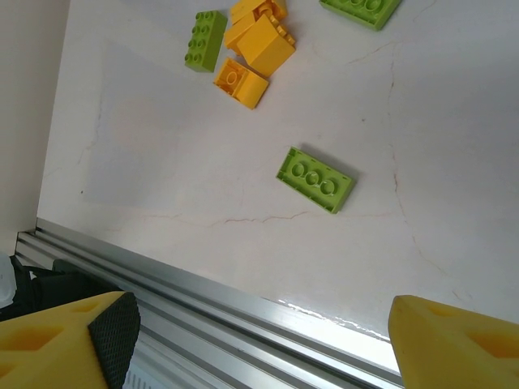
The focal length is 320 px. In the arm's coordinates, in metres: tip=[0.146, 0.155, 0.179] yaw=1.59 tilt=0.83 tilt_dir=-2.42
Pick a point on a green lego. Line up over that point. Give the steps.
Green lego: at (316, 179)
Where the gripper would land: (397, 267)
Offset right in the image ~ -0.060 m
Offset up in the image ~ 0.070 m
Image right, in the arm's axes = (cos(yaw), sin(yaw)) = (cos(1.59), sin(1.59)) = (-0.019, 1.000)
Image up, in the arm's axes = (-sin(yaw), cos(yaw)) = (-1.000, -0.019)
Move = offset right * image right + offset up * image up = -0.060 * (-0.019, 1.000) + 0.070 * (-1.000, -0.019) = (-0.069, -0.061) m
Target = tip + move = (0.146, 0.155) + (-0.069, -0.061) = (0.077, 0.094) m
Distance to move = sqrt((-0.069)**2 + (-0.061)**2) = 0.092 m
Lined up to begin with (within 0.02 m)? 0.092 >= 0.02, so no
